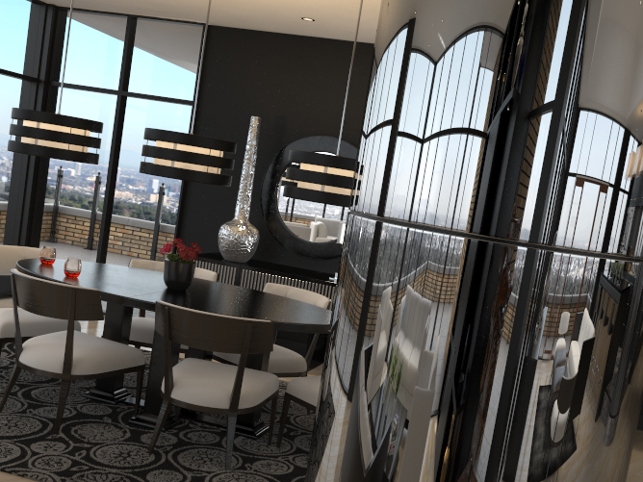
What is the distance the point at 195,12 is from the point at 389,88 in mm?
6104

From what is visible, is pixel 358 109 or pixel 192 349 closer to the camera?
pixel 192 349

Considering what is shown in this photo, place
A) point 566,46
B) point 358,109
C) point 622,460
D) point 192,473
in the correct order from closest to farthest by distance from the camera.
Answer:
1. point 566,46
2. point 622,460
3. point 192,473
4. point 358,109

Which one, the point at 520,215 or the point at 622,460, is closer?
the point at 520,215

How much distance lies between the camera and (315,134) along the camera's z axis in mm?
7326

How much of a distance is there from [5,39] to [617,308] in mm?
7208

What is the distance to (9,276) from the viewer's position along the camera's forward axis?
26.4ft

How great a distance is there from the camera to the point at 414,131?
4.19 ft

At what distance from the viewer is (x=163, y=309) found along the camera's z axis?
14.1 ft

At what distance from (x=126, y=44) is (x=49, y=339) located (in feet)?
12.5

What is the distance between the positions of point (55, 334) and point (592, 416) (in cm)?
403

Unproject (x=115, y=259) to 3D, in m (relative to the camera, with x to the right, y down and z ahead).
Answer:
(-1.90, 0.17, 7.88)

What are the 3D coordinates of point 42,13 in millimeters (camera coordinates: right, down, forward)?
(-2532, -2061, 7873)

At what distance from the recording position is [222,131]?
7565 mm

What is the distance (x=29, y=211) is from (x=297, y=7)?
11.3 feet

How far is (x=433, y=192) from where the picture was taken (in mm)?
1248

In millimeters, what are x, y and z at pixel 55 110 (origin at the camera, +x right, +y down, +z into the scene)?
(-2475, -1214, 8016)

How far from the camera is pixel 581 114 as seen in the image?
1215mm

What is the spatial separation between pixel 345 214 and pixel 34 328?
9.73ft

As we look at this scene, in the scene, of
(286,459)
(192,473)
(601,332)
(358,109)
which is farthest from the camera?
(358,109)

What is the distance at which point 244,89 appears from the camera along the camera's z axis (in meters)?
7.50

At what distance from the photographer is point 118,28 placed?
25.7ft

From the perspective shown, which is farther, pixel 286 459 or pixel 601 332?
pixel 286 459
